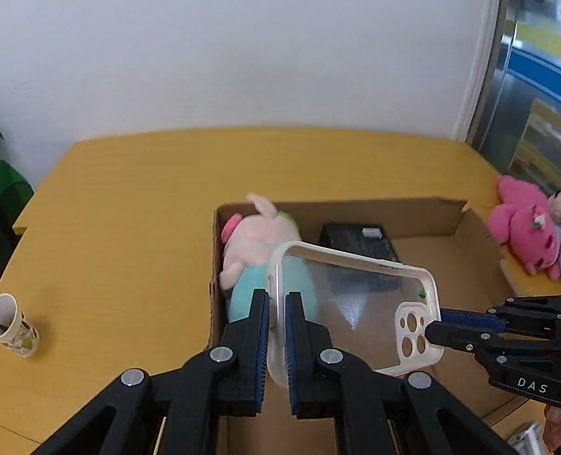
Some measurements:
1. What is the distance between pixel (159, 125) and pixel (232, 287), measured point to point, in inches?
25.3 inches
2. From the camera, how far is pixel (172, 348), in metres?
0.303 metres
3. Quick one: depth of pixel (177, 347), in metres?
0.304 metres
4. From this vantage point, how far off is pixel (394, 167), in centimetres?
67.2 centimetres
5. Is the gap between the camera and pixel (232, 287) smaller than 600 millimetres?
yes
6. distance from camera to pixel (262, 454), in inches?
8.7 inches
